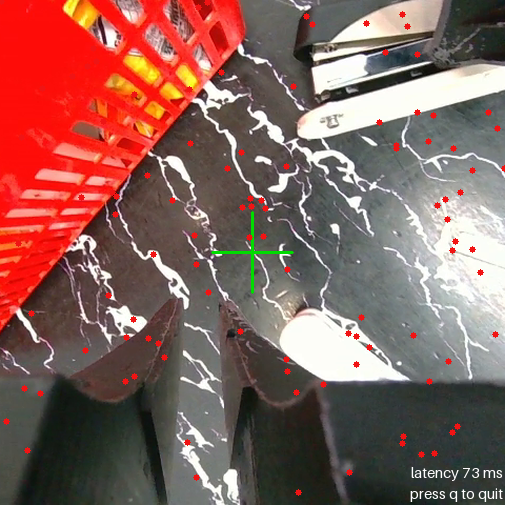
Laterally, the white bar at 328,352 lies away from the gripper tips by seven centimetres right.
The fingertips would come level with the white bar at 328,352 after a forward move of three centimetres.
